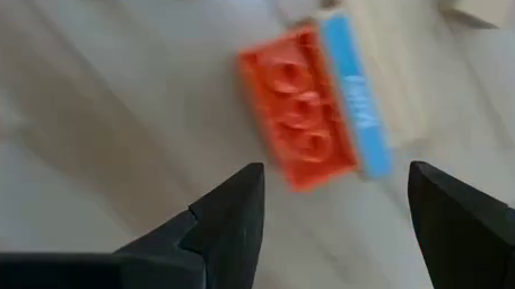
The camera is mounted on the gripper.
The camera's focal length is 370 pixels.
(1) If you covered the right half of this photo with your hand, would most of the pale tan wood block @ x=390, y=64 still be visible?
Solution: no
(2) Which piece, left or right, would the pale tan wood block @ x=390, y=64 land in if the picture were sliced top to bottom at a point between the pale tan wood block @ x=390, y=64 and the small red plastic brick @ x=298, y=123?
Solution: right
